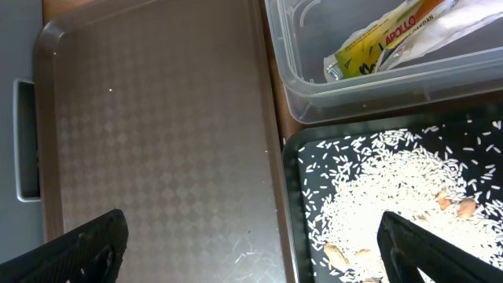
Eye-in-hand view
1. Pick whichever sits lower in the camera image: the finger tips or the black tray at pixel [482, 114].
The finger tips
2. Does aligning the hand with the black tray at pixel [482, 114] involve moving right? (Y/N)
Y
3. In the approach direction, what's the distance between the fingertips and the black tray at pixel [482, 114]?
Around 12.9 cm
